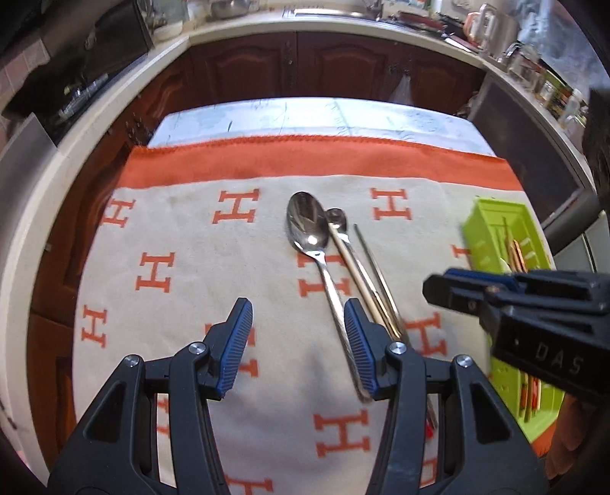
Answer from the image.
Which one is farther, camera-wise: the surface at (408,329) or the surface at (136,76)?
The surface at (136,76).
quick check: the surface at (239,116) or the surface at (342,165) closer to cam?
The surface at (342,165).
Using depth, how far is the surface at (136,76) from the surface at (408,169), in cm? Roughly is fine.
52 centimetres.
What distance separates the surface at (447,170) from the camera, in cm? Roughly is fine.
27 centimetres.
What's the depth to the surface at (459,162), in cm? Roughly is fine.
28 centimetres.
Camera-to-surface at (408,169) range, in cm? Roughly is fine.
27 centimetres.
